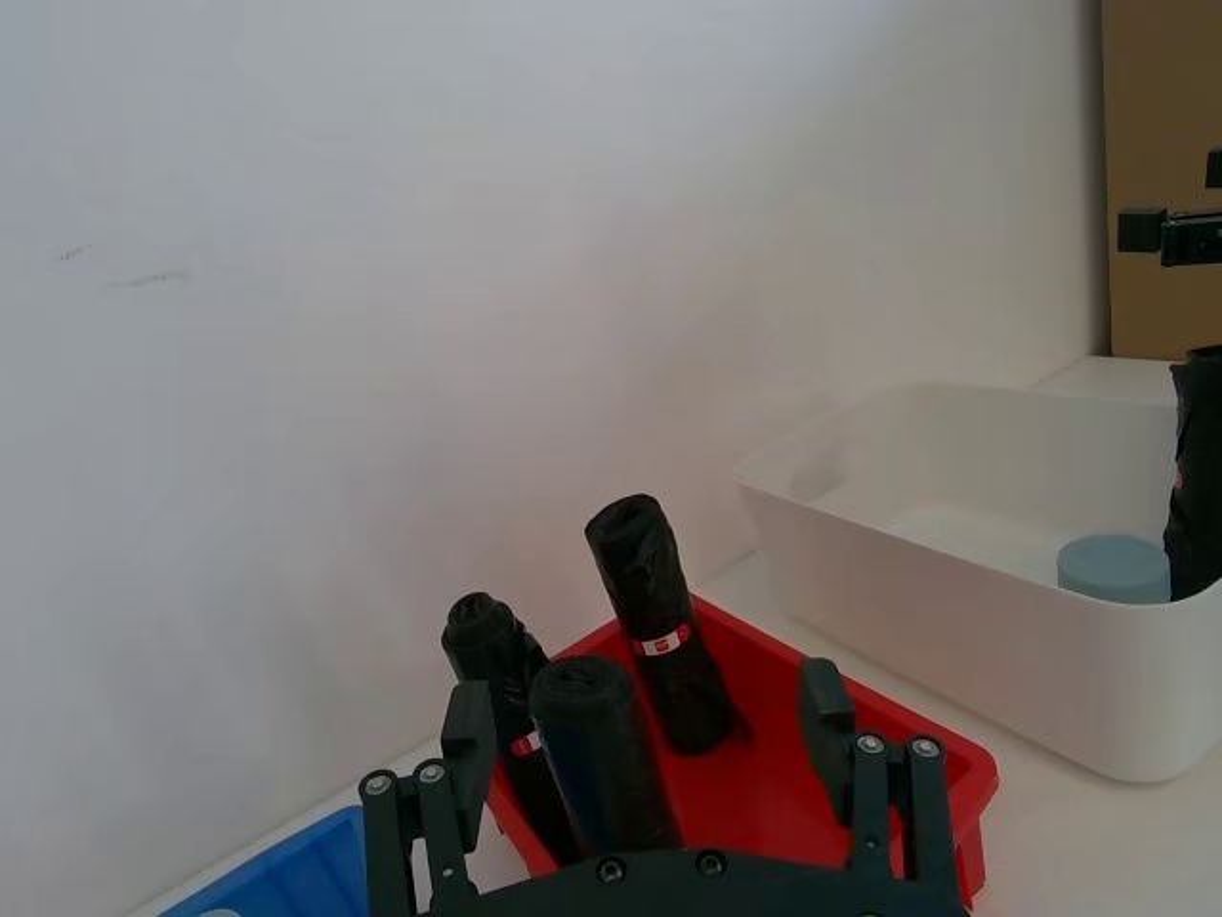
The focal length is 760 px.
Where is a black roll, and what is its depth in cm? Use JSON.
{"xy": [631, 535], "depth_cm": 39.4}
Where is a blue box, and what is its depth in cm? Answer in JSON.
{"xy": [308, 877], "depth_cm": 38.3}
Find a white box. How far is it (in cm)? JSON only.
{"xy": [913, 514], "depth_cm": 61.6}
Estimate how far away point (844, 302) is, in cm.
65.6
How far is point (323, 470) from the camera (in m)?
0.476
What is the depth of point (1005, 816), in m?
0.359
